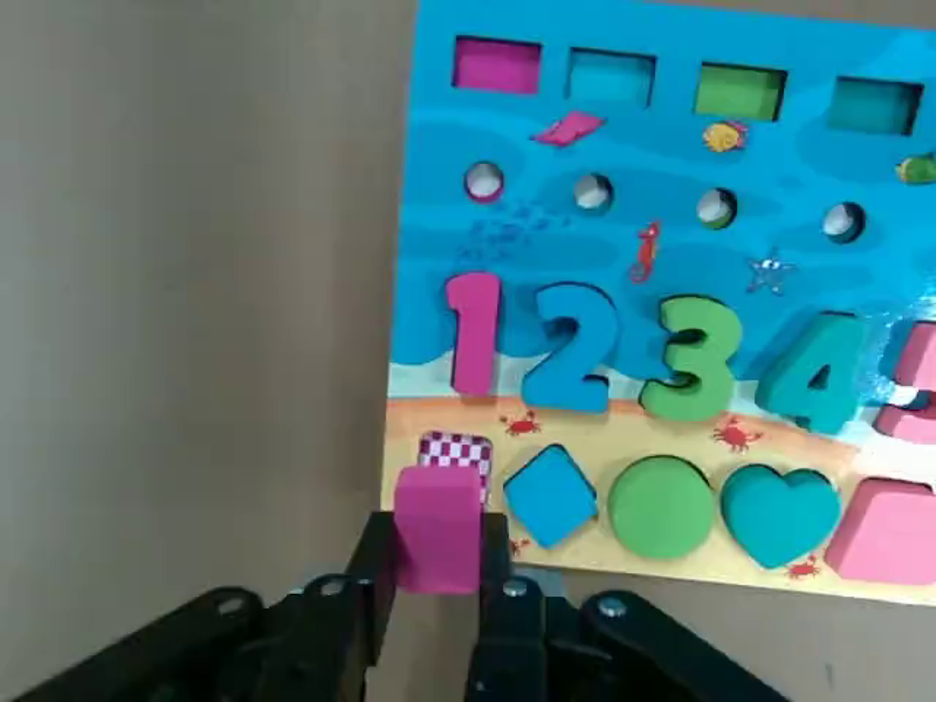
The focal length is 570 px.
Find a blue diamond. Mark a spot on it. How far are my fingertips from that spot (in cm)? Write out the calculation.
Where the fingertips would meet: pixel (440, 543), depth ≈ 15.6 cm
Blue diamond: pixel (549, 493), depth ≈ 17.7 cm
Ahead = object depth - fingertip depth = 17.7 - 15.6 = 2.1 cm
Right of the fingertips ≈ 3.3 cm
Down from the fingertips ≈ -0.9 cm
Total distance = sqrt(ahead^2 + right^2 + down^2) = sqrt(2.1^2 + 3.3^2 + (-0.9)^2) = 4.0 cm
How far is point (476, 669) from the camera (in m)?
0.079
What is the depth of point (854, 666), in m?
0.202
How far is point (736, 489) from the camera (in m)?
0.178
